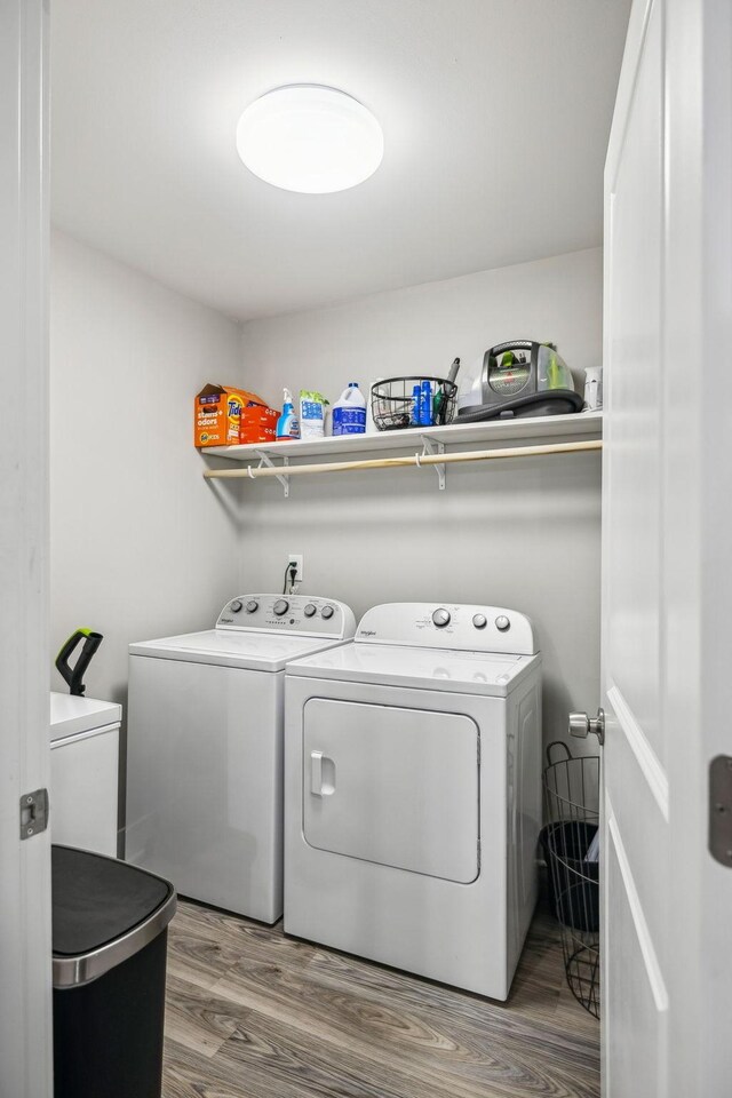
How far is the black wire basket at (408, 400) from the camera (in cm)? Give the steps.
Edge pixels: (369, 406), (456, 398)
Actual span: about 33.8 cm
Span in pixels = sqrt((456 - 369)^2 + (406 - 398)^2) = 87 px
Focal length: about 630 px
Depth = focal length * actual span / span in pixels = 630 * 33.8 / 87 = 244.8 cm
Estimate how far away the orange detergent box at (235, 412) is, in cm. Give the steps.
Edge pixels: (193, 414), (278, 414)
Actual span: about 37.3 cm
Span in pixels = 278 - 193 = 85 px
Depth = focal length * actual span / span in pixels = 630 * 37.3 / 85 = 276.5 cm
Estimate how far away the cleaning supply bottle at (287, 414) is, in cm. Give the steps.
Edge pixels: (287, 388), (287, 440)
Actual span: about 22.3 cm
Span in pixels = 440 - 388 = 52 px
Depth = focal length * actual span / span in pixels = 630 * 22.3 / 52 = 270.2 cm
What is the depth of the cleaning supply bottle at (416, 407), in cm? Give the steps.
Edge pixels: (416, 383), (415, 427)
Actual span: about 16.4 cm
Span in pixels = sqrt((416 - 415)^2 + (427 - 383)^2) = 44 px
Depth = focal length * actual span / span in pixels = 630 * 16.4 / 44 = 234.8 cm
